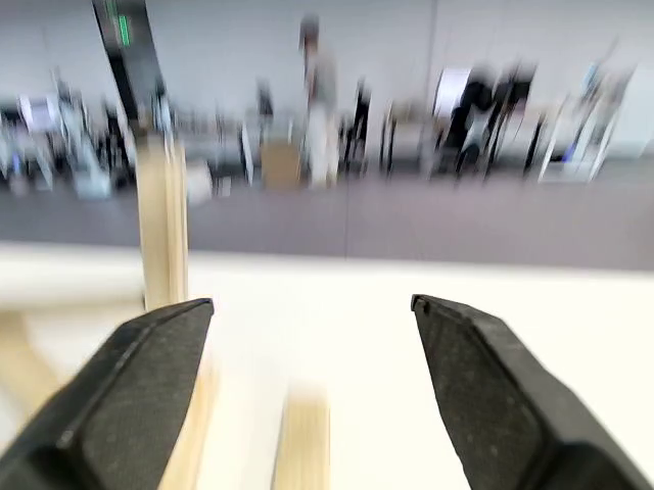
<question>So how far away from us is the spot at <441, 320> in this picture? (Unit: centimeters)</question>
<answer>approx. 8 centimeters</answer>
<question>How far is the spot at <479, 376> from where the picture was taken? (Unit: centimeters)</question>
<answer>approx. 6 centimeters</answer>
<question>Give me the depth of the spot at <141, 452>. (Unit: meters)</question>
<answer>approx. 0.06 meters</answer>
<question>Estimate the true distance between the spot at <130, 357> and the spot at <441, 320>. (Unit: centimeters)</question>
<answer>approx. 7 centimeters</answer>
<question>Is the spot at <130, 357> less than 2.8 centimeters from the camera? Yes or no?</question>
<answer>no</answer>
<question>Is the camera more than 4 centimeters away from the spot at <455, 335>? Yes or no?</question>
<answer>yes</answer>
